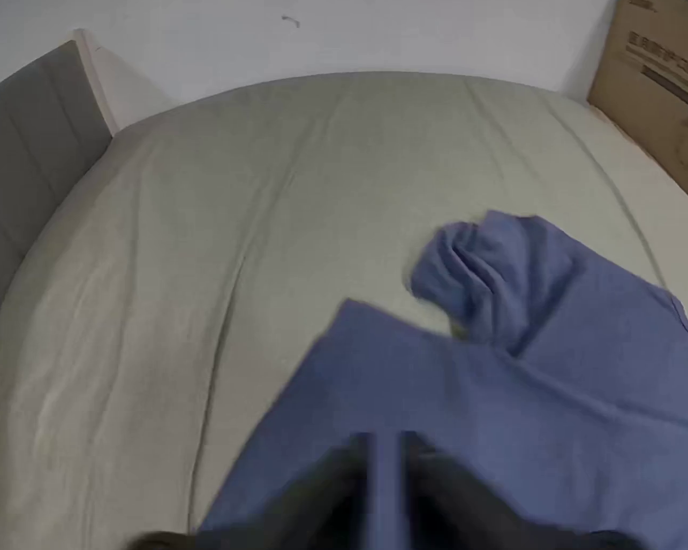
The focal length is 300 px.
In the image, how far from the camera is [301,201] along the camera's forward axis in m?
0.342

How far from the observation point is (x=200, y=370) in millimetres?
223

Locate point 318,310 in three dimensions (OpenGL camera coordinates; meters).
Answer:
(-0.021, -0.029, -0.249)

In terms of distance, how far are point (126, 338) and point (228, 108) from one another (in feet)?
1.834

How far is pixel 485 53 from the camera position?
65.2 cm

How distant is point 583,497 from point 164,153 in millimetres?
748

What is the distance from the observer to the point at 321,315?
0.246 m

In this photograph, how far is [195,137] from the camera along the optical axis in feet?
1.704

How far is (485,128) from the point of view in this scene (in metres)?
0.452

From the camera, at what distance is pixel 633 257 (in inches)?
10.20

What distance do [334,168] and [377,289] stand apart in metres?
0.200

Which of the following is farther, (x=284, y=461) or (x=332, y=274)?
(x=332, y=274)

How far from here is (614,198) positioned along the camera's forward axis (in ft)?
1.088

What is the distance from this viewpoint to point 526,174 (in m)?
0.362

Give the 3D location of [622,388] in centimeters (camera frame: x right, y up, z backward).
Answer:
(23.7, -9.2, -17.2)

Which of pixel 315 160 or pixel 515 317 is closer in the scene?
pixel 515 317

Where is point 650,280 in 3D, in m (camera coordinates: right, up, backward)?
(0.363, 0.007, -0.237)

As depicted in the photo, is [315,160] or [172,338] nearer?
[172,338]

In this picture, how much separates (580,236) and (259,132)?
50.5 cm

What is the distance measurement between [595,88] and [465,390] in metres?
1.099

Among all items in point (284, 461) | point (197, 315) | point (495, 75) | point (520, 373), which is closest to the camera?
point (284, 461)

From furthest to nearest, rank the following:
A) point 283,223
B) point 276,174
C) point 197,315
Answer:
point 276,174 > point 283,223 > point 197,315

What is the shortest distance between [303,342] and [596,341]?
0.258 metres
